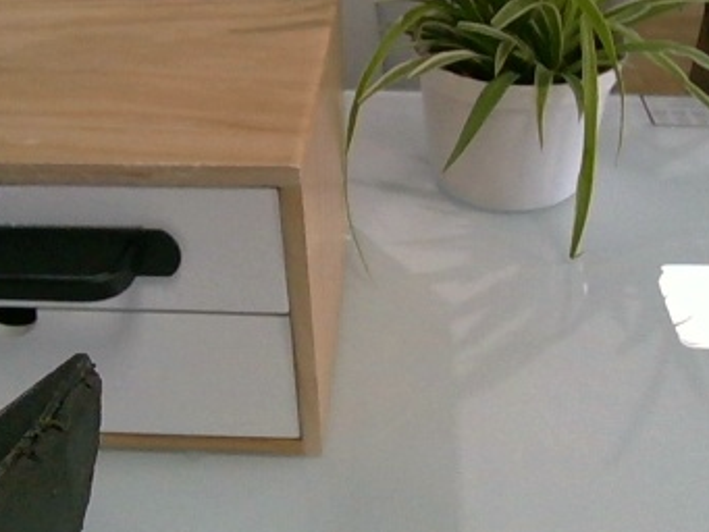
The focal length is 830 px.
Compute the depth of the white pot at (508, 125) in camera coordinates.
652mm, roughly.
Checking: how far is the surface at (591, 44) from the surface at (144, 451)?
Close to 429mm.
Is the surface at (606, 483) more than 730mm from where the picture was taken?
No.
Camera-to-surface at (554, 300) range?
Depth: 644mm.
Tell me whether the surface at (144, 451) is closer to the camera than the surface at (591, 44).
Yes.
I want to know how far the surface at (150, 80) is from the white pot at (508, 125).
Roughly 301mm.
Less than 880mm between the lens and the surface at (150, 80)?
Yes.
